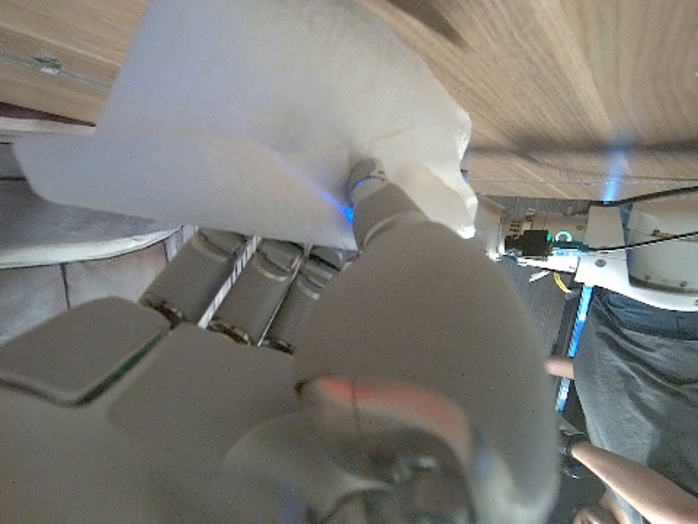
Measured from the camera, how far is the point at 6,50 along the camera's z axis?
26.0cm

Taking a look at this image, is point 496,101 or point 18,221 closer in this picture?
point 496,101

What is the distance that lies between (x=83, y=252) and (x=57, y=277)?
0.052m

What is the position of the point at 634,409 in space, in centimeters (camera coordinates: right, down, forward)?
(82.3, 39.6, 97.3)

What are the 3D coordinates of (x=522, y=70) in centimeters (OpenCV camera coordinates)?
(10.3, -10.5, 20.3)

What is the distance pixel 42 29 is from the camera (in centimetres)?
21.7

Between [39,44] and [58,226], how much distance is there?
36.0 cm

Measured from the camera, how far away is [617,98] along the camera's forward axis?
224mm

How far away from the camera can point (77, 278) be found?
1.709ft

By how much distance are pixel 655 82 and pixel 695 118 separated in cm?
7.7

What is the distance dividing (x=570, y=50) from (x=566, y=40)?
1.1 centimetres

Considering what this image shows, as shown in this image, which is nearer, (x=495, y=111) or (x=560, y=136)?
(x=495, y=111)

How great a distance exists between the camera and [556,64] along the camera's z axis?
0.192 meters

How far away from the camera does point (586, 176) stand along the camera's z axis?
47.0cm

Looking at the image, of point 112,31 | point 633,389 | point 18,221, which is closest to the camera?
point 112,31

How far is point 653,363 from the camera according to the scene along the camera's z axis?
93.5cm

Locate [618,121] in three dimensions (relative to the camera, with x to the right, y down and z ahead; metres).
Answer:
(0.205, -0.099, 0.263)

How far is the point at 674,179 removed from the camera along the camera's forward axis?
1.396 feet

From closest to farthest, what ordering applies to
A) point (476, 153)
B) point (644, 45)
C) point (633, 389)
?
1. point (644, 45)
2. point (476, 153)
3. point (633, 389)

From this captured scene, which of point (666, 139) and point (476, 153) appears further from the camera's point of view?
point (476, 153)

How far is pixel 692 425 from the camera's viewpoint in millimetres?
878

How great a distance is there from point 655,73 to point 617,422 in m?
1.166

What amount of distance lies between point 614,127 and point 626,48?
0.131 m
